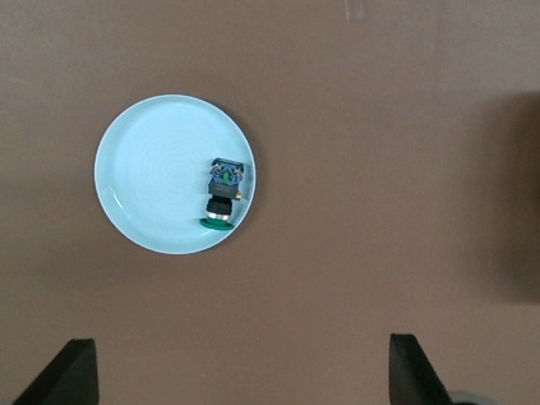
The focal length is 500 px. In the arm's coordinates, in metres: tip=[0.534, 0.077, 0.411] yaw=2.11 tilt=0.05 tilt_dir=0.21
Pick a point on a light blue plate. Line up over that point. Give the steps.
Light blue plate: pixel (158, 148)
Going straight down, the gripper lands at: (274, 162)
Error right in the picture ≈ -0.134 m
Error up in the picture ≈ 0.018 m
Picture right, in the arm's axes = (cos(yaw), sin(yaw)) = (cos(2.11), sin(2.11)) = (-0.513, 0.858)
Picture up, in the arm's axes = (-sin(yaw), cos(yaw)) = (-0.858, -0.513)
Move = error right * picture right + error up * picture up = -0.134 * (-0.513, 0.858) + 0.018 * (-0.858, -0.513) = (0.053, -0.124) m
Goal = tip + move = (0.534, 0.077) + (0.053, -0.124) = (0.587, -0.047) m
Distance to move = sqrt(0.053^2 + (-0.124)^2) = 0.135 m
Lined up before the move (within 0.02 m)? 0.135 >= 0.02, so no
